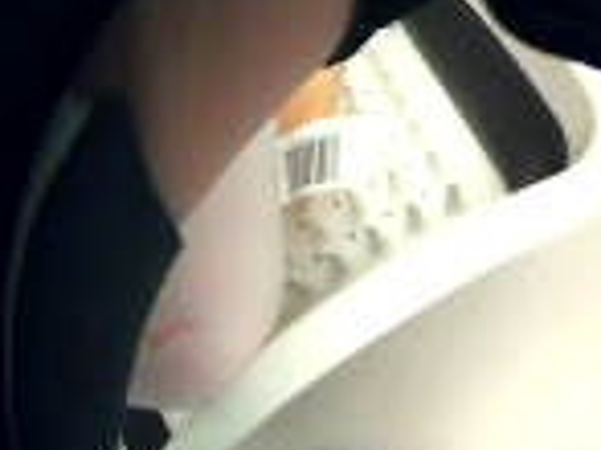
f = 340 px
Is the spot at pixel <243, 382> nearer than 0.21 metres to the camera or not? Yes.
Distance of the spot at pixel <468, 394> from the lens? Around 0.187 metres.
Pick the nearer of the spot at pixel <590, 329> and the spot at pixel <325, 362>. The spot at pixel <325, 362>.
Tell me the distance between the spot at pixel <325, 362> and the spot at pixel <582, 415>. Around 0.205 metres.
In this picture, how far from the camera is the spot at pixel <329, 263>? Around 0.220 metres.
